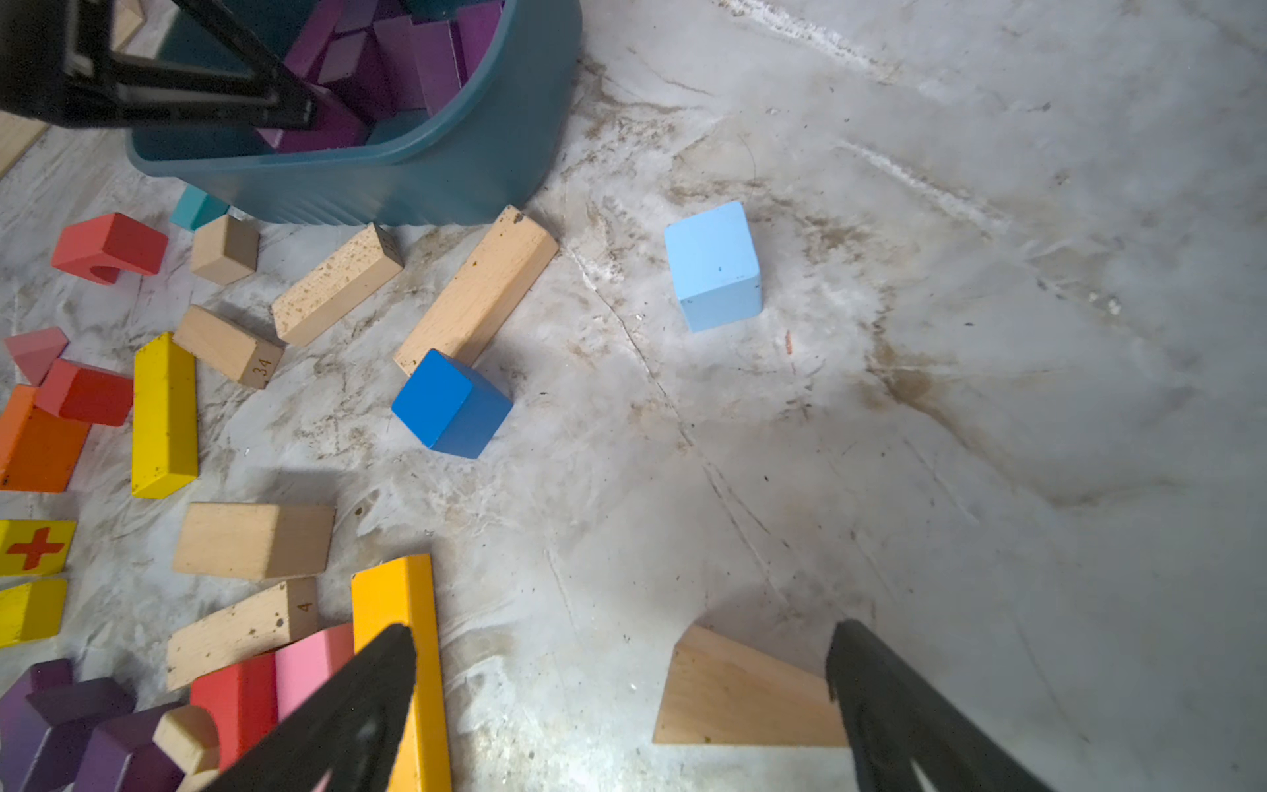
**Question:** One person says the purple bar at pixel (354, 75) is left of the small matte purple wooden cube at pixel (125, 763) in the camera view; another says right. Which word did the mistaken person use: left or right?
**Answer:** Left

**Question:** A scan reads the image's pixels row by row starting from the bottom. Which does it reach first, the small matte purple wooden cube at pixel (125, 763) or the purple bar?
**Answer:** The small matte purple wooden cube

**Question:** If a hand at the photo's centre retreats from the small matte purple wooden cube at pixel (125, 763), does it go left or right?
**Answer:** Right

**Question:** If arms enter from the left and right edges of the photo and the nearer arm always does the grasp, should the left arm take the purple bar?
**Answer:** Yes

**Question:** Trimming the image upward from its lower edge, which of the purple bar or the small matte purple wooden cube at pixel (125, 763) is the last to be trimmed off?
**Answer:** The purple bar

